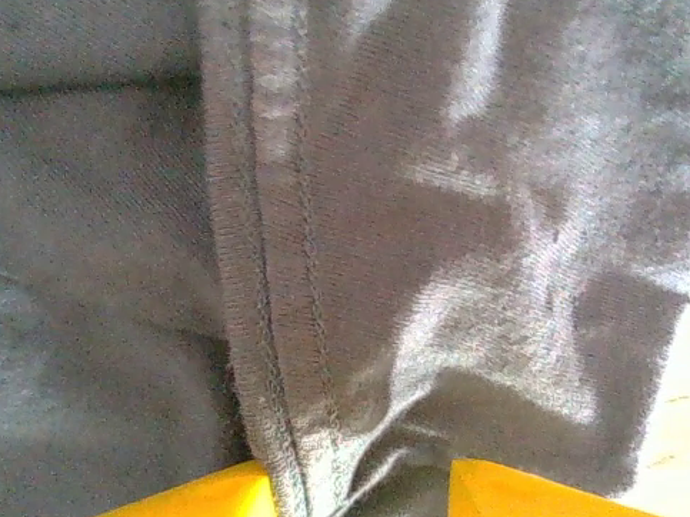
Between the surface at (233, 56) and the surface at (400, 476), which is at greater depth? the surface at (400, 476)
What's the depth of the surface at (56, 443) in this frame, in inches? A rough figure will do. approx. 4 in
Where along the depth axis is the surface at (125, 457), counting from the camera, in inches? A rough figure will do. approx. 4 in
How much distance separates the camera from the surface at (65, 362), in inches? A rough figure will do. approx. 4 in
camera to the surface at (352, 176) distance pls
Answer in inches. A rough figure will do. approx. 4 in
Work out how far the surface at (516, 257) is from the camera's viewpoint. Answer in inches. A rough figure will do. approx. 4 in
